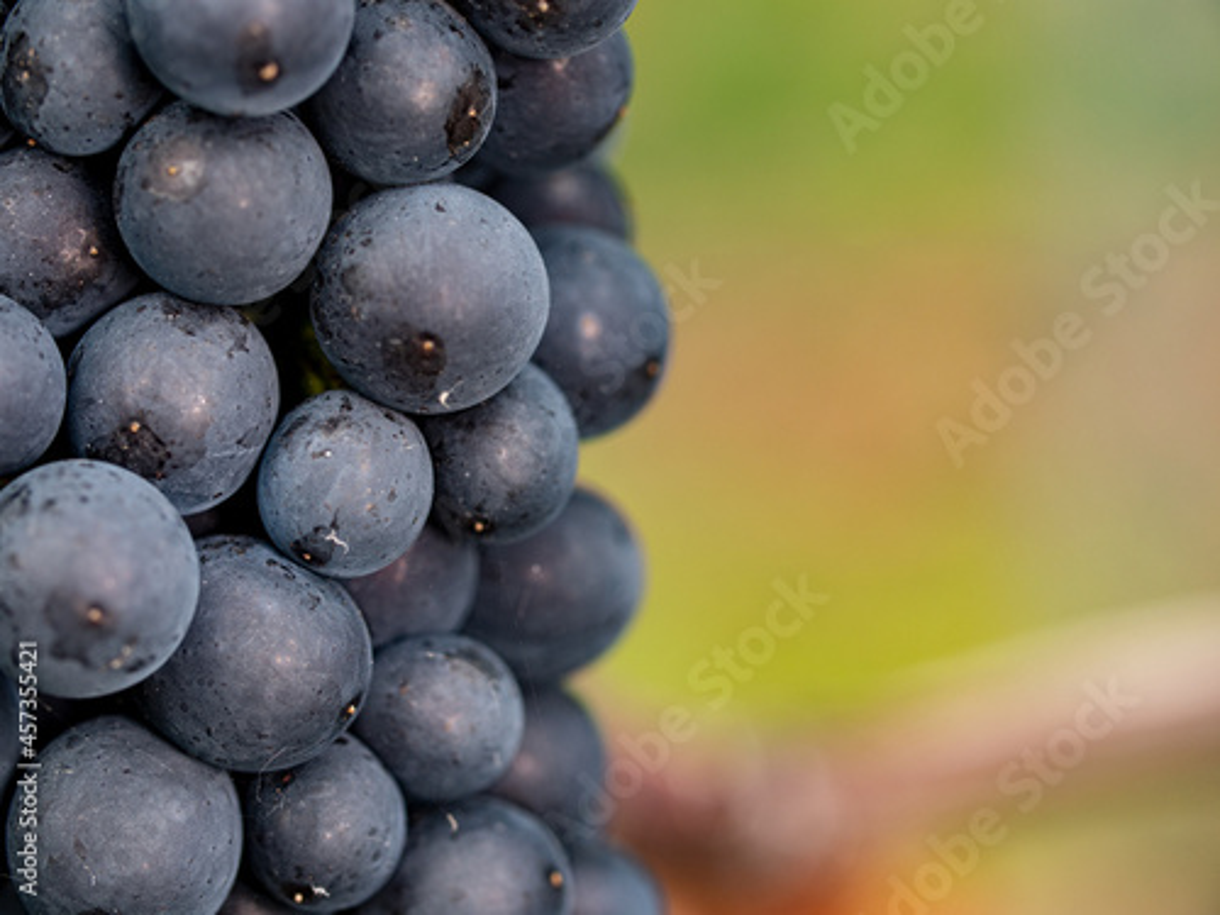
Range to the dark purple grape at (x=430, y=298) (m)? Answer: 0.125 m
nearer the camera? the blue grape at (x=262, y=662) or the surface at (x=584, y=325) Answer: the blue grape at (x=262, y=662)
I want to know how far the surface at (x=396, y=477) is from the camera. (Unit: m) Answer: 0.128 m
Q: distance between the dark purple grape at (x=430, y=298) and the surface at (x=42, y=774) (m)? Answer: 0.038 m
